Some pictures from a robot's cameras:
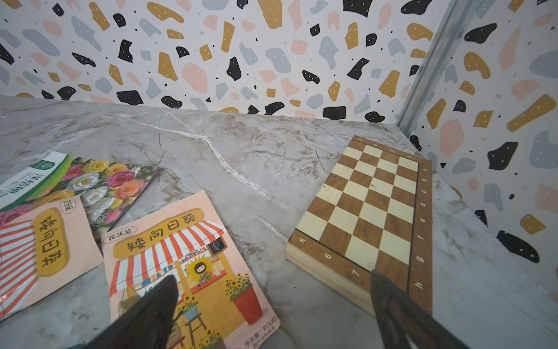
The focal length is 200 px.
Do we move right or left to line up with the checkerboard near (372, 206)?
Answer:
right
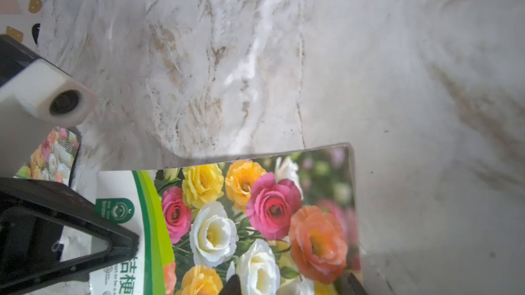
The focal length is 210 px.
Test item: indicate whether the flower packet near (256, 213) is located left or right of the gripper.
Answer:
The flower packet near (256, 213)? left.
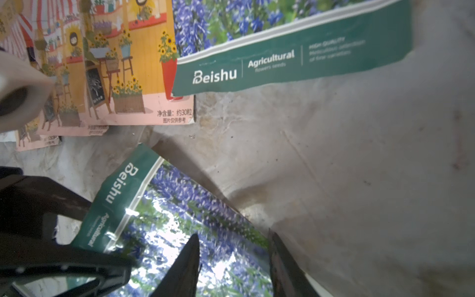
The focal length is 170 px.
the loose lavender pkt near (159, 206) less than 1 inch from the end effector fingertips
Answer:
No
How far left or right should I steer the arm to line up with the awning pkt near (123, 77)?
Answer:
About 3.4 inches to the left, I think.
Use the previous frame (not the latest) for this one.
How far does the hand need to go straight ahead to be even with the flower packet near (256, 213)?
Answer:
Around 1.2 inches to go.
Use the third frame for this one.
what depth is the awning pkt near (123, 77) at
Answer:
Maybe 5.0 inches.
